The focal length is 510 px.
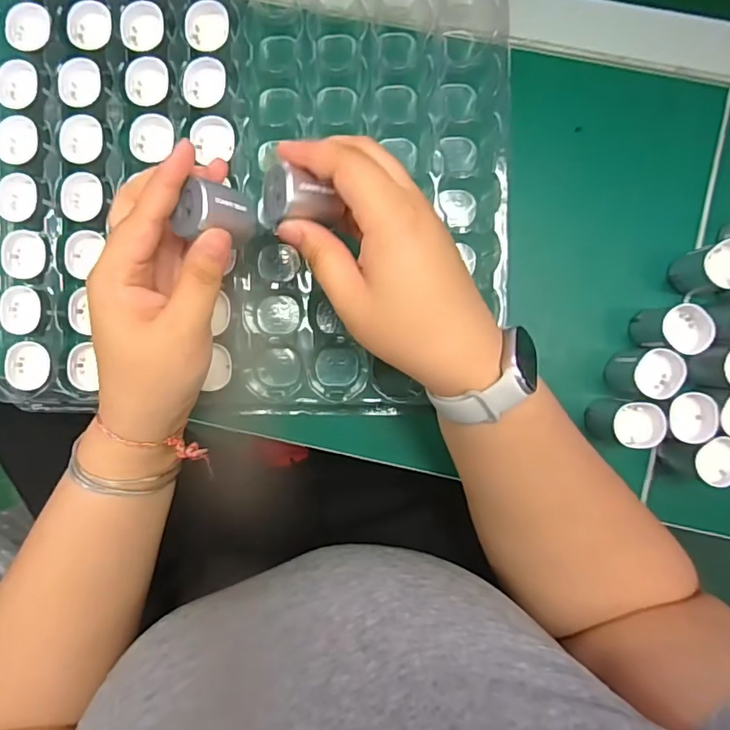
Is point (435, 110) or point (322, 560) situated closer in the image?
point (322, 560)

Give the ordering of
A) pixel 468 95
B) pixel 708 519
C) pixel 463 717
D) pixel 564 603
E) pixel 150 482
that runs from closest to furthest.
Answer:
pixel 463 717 → pixel 150 482 → pixel 564 603 → pixel 468 95 → pixel 708 519

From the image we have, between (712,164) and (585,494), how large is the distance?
0.803 feet

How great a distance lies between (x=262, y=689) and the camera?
8.79 inches

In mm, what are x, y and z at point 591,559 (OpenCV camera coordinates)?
(123, 108, 307)

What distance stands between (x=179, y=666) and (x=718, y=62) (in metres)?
0.634

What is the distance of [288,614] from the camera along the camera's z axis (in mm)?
252

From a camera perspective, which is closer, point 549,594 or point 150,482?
point 150,482

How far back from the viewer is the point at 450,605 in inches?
9.95

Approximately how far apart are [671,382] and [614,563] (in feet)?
0.389

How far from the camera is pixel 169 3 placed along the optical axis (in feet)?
1.003

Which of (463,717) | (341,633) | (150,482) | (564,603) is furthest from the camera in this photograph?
(564,603)

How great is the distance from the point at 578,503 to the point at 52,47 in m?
0.414

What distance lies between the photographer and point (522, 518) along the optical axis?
0.304 metres

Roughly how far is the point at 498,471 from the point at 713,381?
156mm

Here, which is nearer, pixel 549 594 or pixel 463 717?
pixel 463 717

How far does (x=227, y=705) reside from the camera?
220mm

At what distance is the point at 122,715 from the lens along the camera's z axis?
0.225 meters

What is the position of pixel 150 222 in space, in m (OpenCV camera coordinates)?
(-0.103, -0.068, 0.231)

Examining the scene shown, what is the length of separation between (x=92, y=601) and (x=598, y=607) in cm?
28.6

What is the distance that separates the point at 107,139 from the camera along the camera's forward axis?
0.996ft

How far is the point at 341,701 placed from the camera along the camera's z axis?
0.701 feet

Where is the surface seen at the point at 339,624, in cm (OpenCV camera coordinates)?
(-1.4, 12.2, 24.4)
